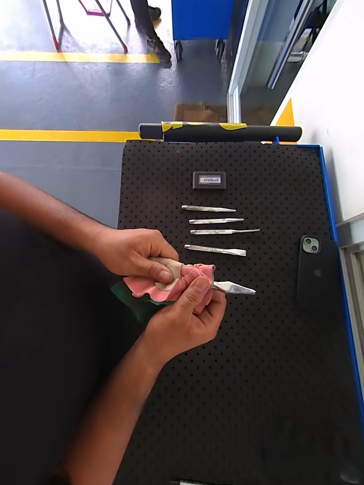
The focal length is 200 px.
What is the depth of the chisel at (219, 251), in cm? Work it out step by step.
Edge pixels: (184, 246), (246, 253)
True size across the line of sight: about 13.2 cm
Size in pixels = sqrt((246 - 184)^2 + (253 - 246)^2) = 62 px
Depth = focal length * true size / size in pixels = 200 * 13.2 / 62 = 42.6 cm
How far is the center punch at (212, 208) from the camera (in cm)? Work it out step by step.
Edge pixels: (181, 207), (236, 211)
True size across the line of sight: about 12.2 cm
Size in pixels = sqrt((236 - 181)^2 + (211 - 207)^2) = 55 px
Depth = focal length * true size / size in pixels = 200 * 12.2 / 55 = 44.4 cm
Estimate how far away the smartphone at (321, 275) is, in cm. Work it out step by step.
Edge pixels: (322, 238), (317, 312)
True size across the line of sight: about 15.1 cm
Size in pixels = sqrt((322 - 317)^2 + (312 - 238)^2) = 74 px
Depth = focal length * true size / size in pixels = 200 * 15.1 / 74 = 40.8 cm
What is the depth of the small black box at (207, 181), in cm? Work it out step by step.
Edge pixels: (192, 180), (226, 180)
True size across the line of sight: about 7.6 cm
Size in pixels = 226 - 192 = 34 px
Depth = focal length * true size / size in pixels = 200 * 7.6 / 34 = 44.7 cm
